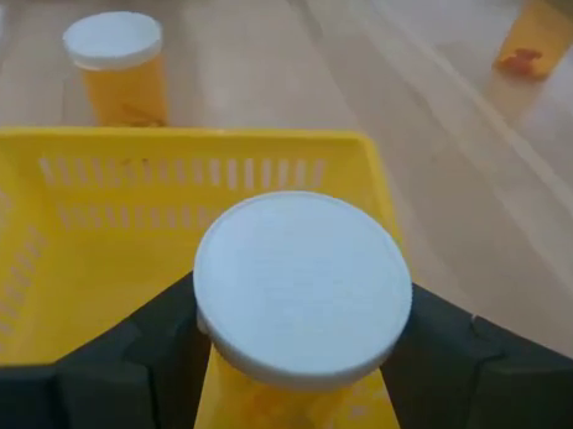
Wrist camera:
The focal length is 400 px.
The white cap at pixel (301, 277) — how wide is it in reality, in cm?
4.4 centimeters
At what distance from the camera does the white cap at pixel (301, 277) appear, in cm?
8.5 centimeters
